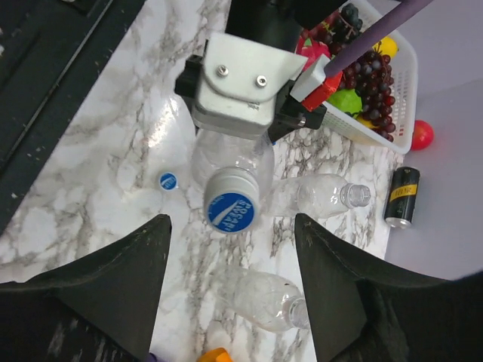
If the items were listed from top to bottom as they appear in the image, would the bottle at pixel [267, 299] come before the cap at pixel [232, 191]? no
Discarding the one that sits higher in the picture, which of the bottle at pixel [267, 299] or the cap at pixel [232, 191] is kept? the bottle
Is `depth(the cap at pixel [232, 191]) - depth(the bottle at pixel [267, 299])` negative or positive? negative
